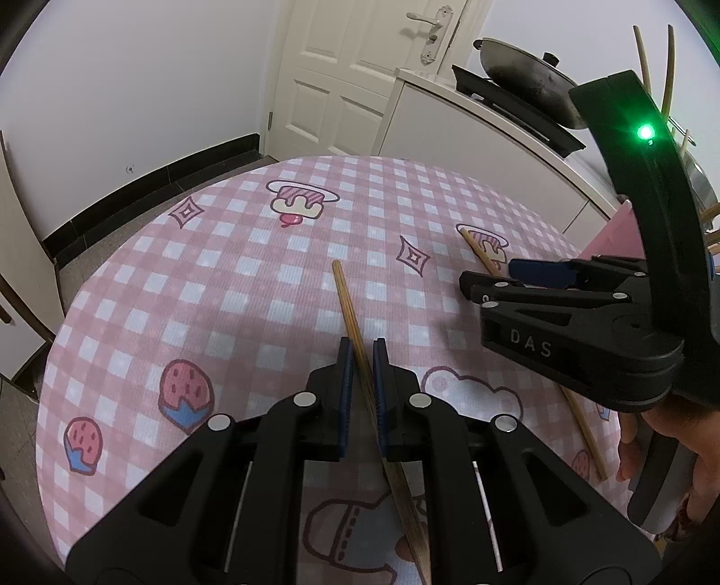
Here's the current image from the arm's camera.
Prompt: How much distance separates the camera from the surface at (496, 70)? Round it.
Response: About 40 cm.

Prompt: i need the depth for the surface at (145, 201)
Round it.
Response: Maybe 102 cm.

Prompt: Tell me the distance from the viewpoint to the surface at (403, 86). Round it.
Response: Maybe 41 cm.

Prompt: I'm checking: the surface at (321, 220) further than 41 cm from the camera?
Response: no

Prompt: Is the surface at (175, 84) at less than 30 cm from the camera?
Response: no

